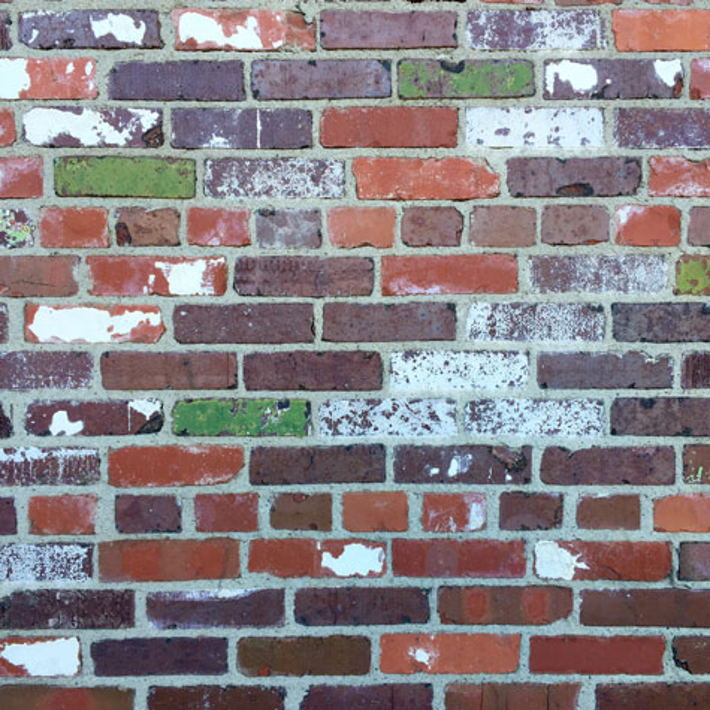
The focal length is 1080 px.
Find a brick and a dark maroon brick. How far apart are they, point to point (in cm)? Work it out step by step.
Brick: pixel (423, 178), depth: about 153.2 cm
Dark maroon brick: pixel (87, 30), depth: about 151.7 cm
Difference across the image: about 51.8 cm
Depth difference = 153.2 - 151.7 = 1.5 cm
Straight-line distance = sqrt(difference across the image^2 + depth difference^2) = sqrt(51.8^2 + 1.5^2) = 51.8 cm
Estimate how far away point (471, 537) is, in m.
1.558
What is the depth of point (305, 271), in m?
1.535
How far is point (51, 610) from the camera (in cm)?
155.1
